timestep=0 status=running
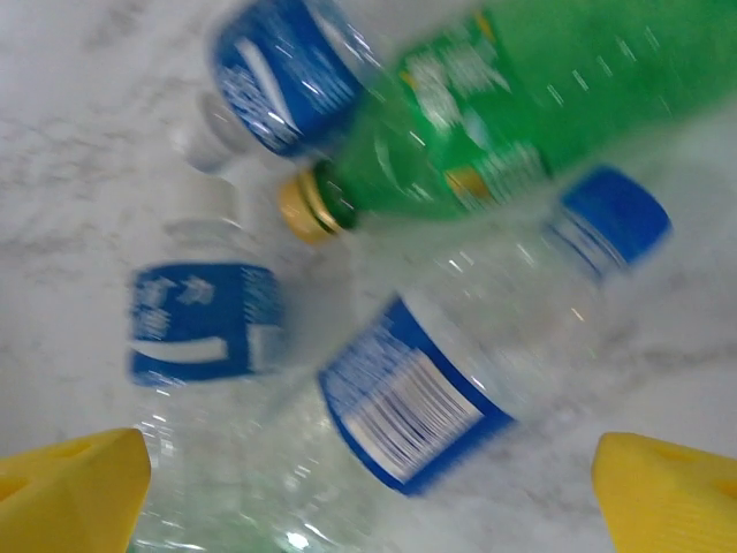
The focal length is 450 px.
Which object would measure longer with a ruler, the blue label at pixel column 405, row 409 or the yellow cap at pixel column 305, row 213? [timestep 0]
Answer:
blue label
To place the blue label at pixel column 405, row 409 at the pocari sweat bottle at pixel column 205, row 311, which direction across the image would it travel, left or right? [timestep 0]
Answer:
left
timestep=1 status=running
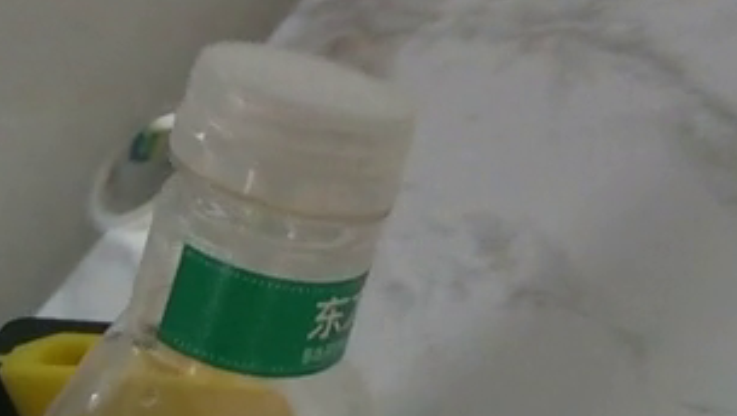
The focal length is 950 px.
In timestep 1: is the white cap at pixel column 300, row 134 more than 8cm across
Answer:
No
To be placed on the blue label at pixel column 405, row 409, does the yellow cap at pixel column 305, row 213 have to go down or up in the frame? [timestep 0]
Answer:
down
